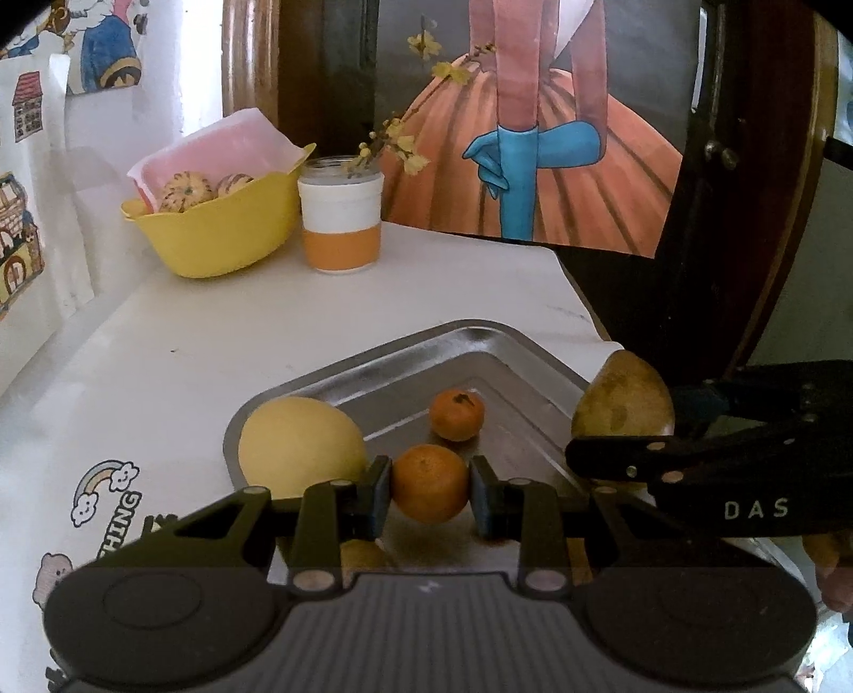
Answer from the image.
closest to cam between the pale yellow fruit at [300, 445] and the metal tray at [480, 332]? Reply in plain English.
The pale yellow fruit is closer.
closest to cam between the yellow bowl at [212, 234] and the small tangerine at [456, 415]? Reply in plain English.
The small tangerine is closer.
Depth estimate for the orange-banded cup at [341, 224], please. I need it in inches. Reply in plain English.
13.4 inches, roughly.
What's the small tangerine at [456, 415]'s width in inches? Reply in plain English.
1.2 inches or so.
